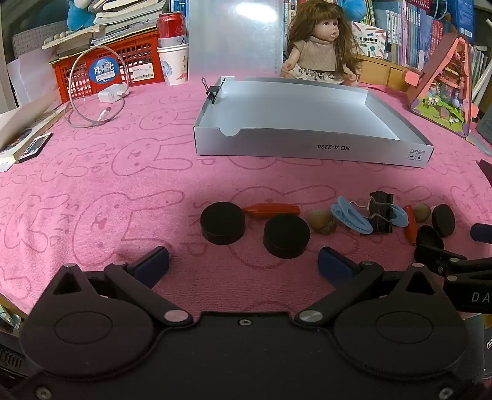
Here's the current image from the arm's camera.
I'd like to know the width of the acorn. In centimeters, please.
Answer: 2.0
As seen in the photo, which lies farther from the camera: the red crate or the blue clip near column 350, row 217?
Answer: red crate
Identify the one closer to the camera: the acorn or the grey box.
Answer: acorn
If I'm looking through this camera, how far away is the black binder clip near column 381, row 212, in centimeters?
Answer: 16.4
